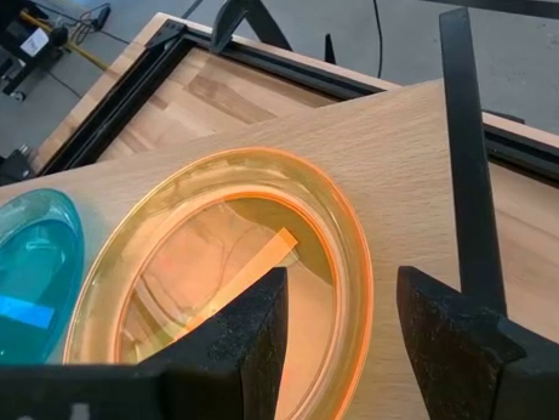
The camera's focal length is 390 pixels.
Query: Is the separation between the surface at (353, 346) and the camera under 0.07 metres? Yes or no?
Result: no
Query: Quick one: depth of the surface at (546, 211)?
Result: approx. 0.267 metres
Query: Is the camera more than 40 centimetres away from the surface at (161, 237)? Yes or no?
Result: no
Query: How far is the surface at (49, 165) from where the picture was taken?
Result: approx. 0.612 metres
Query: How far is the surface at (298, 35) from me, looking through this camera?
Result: approx. 1.938 metres
